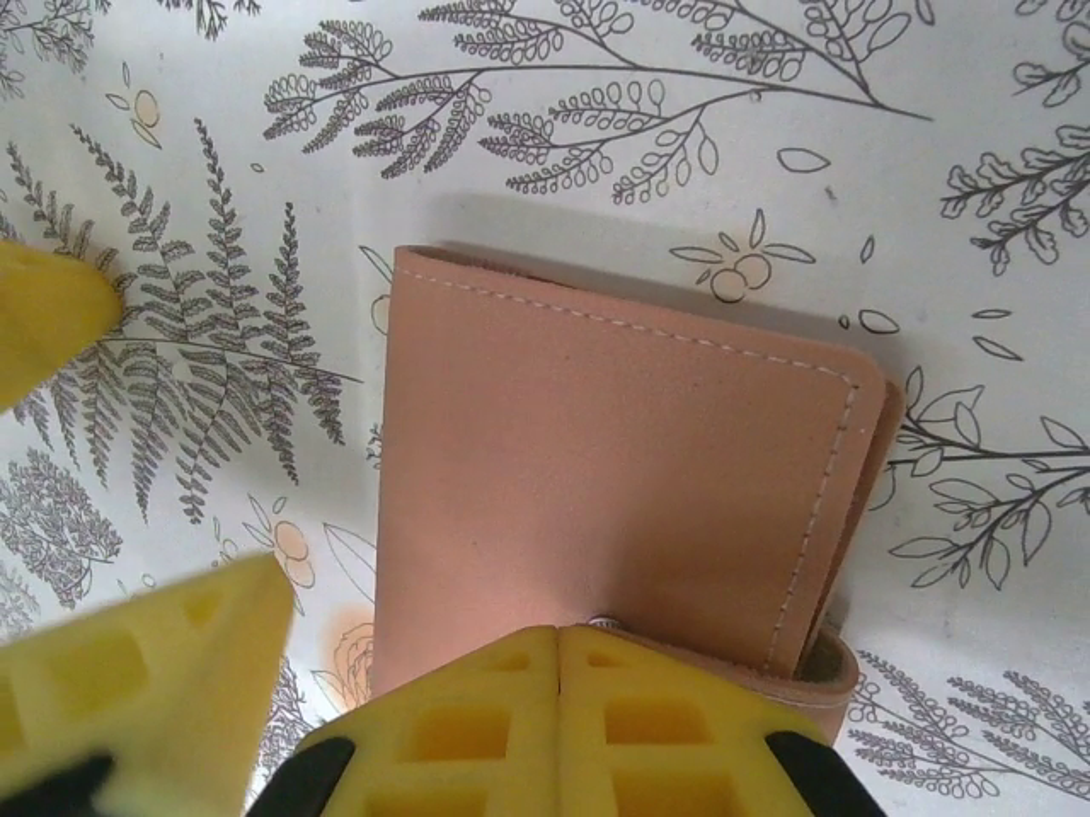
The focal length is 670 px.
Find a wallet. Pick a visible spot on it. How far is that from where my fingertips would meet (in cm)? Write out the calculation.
Where the fingertips would meet: pixel (558, 661), depth ≈ 9.3 cm
Wallet: pixel (656, 468), depth ≈ 9.1 cm
Forward = object depth − fingertip depth = 9.1 − 9.3 = -0.2 cm
Right of the fingertips ≈ 1.3 cm
Down from the fingertips ≈ -2.7 cm
Straight-line distance = √(forward² + right² + down²) = √((-0.2)² + 1.3² + (-2.7)²) = 3.0 cm
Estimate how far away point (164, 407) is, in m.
0.167
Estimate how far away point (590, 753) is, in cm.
6.1
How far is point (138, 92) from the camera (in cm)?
14.0
